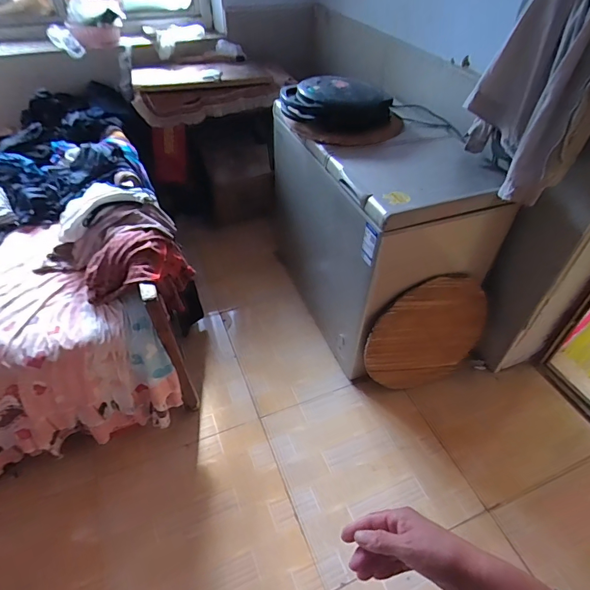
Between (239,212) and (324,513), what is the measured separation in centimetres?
163.3

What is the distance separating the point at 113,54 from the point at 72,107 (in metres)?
0.356

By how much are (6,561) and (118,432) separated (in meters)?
0.533

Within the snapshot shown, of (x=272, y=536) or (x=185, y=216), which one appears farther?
(x=185, y=216)

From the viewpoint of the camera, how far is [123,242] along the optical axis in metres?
1.236

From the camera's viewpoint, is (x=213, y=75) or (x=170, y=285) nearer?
(x=170, y=285)

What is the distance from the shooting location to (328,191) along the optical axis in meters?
1.397

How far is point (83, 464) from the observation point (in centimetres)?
152.9

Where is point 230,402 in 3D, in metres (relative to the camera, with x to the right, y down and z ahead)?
(-0.267, 0.442, 1.623)

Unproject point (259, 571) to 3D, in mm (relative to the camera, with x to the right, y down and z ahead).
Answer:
(-111, 859, 1226)

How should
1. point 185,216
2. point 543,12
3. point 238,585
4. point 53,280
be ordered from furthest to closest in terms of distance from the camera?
point 185,216, point 53,280, point 238,585, point 543,12

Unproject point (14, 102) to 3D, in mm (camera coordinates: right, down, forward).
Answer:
(-1496, -1026, 2109)

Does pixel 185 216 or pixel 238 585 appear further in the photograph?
pixel 185 216

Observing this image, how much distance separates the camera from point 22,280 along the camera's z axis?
1384 millimetres

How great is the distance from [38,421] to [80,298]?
16.11 inches

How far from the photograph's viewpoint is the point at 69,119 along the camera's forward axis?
1.959 metres

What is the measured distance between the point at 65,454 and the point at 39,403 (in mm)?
378

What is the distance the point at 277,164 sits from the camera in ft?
6.091

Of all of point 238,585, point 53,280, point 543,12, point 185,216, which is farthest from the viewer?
point 185,216

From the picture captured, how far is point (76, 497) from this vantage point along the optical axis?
150.3 cm

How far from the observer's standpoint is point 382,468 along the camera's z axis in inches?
56.37

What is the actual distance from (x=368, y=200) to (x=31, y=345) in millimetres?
1107

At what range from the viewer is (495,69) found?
42.87 inches
